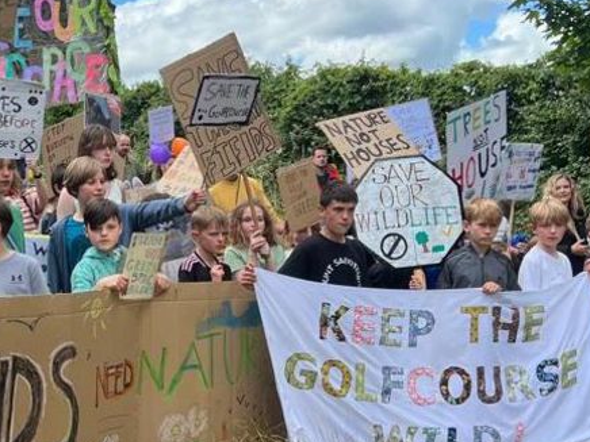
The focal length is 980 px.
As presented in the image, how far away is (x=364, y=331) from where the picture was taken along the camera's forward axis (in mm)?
5635

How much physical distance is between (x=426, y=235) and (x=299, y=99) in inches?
521

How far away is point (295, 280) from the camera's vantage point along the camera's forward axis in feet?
17.8

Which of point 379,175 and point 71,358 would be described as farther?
point 379,175

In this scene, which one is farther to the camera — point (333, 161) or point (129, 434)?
point (333, 161)

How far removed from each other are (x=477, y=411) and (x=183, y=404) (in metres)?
1.81

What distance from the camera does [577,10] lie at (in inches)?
453

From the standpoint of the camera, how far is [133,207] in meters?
5.92

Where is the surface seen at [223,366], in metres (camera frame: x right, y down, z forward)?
(-0.39, 0.80, 5.34)

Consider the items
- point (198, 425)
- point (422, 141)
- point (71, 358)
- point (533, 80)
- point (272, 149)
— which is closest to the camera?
point (71, 358)

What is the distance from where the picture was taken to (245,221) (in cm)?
605

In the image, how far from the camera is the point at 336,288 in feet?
18.1

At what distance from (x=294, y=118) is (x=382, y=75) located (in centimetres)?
217

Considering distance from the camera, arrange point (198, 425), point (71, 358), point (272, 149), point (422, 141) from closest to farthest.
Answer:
point (71, 358)
point (198, 425)
point (272, 149)
point (422, 141)

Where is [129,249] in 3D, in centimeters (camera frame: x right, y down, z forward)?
(-81, 14, 470)

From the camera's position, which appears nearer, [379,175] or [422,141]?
[379,175]

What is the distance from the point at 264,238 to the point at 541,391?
1.91m

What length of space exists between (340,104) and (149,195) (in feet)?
37.1

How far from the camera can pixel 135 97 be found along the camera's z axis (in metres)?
26.2

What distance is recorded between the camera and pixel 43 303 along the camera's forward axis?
4.23 m

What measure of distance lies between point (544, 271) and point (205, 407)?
2.35 metres

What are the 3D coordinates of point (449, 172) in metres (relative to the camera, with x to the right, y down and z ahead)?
(1.21, -0.38, 7.96)

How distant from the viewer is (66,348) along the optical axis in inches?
171
